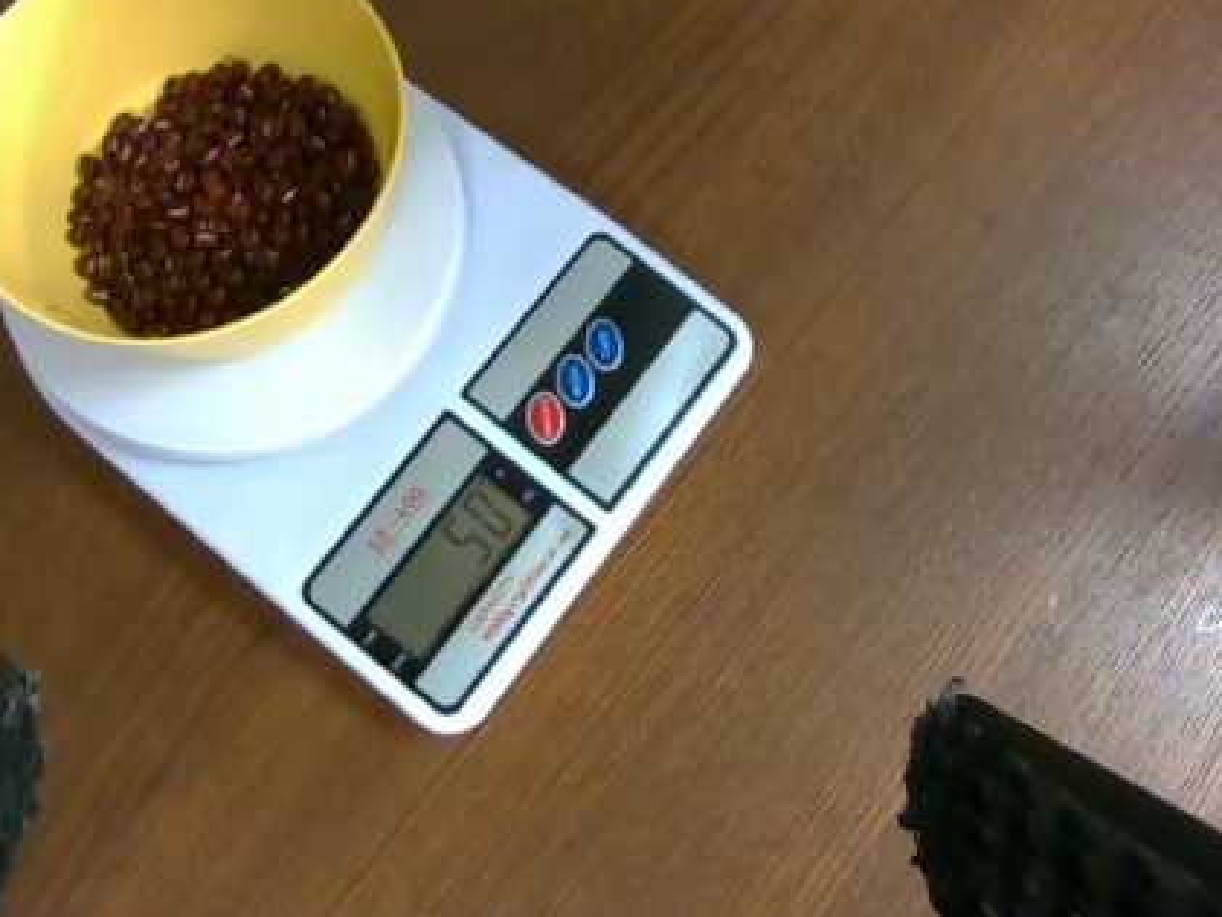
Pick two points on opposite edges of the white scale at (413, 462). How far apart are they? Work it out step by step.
Actual size ≈ 15.1 cm
Edge pixels: (216, 550), (526, 162)
Size in pixels = √((526 - 216)² + (550 - 162)²) = 497 px
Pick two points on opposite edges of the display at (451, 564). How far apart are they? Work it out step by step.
Actual size ≈ 5.2 cm
Edge pixels: (393, 640), (507, 494)
Size in pixels = √((507 - 393)² + (640 - 494)²) = 185 px
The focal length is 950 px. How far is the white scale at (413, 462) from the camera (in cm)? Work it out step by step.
Distance = focal length × actual size / size in pixels = 950 × 15.1 / 497 = 28.9 cm
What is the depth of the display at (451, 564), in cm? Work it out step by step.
Distance = focal length × actual size / size in pixels = 950 × 5.2 / 185 = 26.7 cm
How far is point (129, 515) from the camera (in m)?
0.30
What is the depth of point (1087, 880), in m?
0.07
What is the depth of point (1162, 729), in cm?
26.6
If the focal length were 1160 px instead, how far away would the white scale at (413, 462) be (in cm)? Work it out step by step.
Distance = focal length × actual size / size in pixels = 1160 × 15.1 / 497 = 35.2 cm
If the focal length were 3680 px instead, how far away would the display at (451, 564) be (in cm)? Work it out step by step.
Distance = focal length × actual size / size in pixels = 3680 × 5.2 / 185 = 103.4 cm
